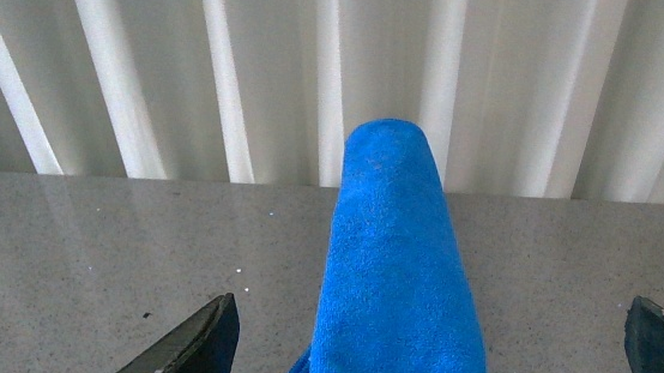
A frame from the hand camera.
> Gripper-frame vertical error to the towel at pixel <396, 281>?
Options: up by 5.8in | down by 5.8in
down by 5.8in
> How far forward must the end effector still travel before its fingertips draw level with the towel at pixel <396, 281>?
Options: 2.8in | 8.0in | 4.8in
8.0in
